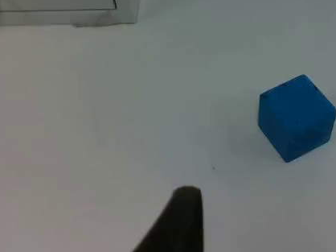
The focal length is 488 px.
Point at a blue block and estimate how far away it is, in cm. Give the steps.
Location: (297, 117)
Opposite edges: (279, 84), (313, 148)
Size in pixels = √((313 - 279)² + (148 - 84)²) = 72 px
Physical size ≈ 6.5 cm
Distance = focal length × physical size / size in pixels = 488 × 6.5 / 72 = 44.1 cm
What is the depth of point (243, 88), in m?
0.496
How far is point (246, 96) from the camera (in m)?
0.490
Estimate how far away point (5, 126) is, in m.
0.475
